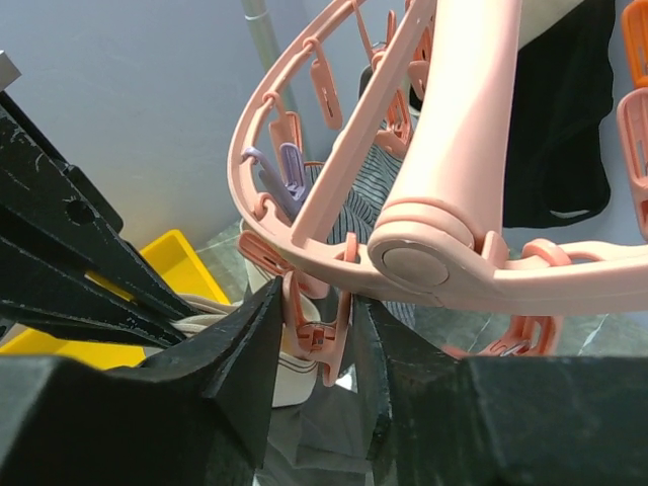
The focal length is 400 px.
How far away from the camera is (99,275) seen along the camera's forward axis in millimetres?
143

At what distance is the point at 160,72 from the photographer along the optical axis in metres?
0.575

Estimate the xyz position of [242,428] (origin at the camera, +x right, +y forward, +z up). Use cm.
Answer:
(-2.0, 8.8, -4.2)

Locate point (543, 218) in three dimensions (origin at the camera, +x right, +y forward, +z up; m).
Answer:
(0.217, 0.407, 0.023)

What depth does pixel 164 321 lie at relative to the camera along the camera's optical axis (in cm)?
15.5

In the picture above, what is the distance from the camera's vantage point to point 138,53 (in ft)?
1.797

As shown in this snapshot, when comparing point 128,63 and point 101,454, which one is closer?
point 101,454

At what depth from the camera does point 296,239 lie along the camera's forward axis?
13.5 centimetres

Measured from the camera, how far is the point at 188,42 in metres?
0.575

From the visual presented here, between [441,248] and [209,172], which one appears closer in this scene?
[441,248]

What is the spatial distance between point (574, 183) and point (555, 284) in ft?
1.140

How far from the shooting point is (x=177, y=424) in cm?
5.5

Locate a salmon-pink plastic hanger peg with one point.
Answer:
[318,343]

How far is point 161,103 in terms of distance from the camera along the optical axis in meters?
0.597

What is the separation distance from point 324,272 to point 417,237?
0.132 feet

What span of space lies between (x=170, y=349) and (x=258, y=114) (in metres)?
0.136

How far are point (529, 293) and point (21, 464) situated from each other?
10.5cm

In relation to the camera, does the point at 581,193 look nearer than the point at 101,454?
No
